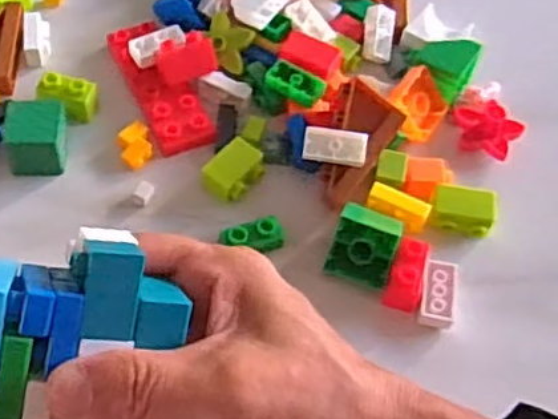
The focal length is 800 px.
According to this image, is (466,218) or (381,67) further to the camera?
(381,67)

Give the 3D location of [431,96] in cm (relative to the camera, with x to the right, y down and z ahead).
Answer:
(8.7, -6.6, 47.2)

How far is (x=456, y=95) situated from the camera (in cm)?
47.5

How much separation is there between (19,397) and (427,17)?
13.73 inches

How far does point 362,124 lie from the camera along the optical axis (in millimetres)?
433

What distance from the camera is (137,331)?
280 millimetres

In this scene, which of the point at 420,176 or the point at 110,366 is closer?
the point at 110,366

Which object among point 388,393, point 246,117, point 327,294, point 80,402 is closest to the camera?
point 80,402

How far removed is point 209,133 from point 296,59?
0.066m

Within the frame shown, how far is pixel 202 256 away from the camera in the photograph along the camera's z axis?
0.307m

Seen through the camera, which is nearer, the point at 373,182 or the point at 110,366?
the point at 110,366

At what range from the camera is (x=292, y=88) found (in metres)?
0.447

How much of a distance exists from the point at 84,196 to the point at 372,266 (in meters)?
0.158

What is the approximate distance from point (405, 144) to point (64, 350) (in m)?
0.257

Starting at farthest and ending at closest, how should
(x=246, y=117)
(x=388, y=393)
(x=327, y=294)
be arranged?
(x=246, y=117) → (x=327, y=294) → (x=388, y=393)

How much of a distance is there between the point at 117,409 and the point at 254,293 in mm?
67

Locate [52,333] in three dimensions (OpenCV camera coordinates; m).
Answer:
(-0.078, 0.042, 0.268)

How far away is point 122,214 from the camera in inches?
16.66

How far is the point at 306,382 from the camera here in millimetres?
273

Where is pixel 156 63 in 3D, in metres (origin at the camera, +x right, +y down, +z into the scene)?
(-0.073, -0.086, 0.461)

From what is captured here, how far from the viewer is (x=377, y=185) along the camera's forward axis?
0.438 m

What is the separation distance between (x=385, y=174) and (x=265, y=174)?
6.6cm

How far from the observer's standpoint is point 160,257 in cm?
30.5
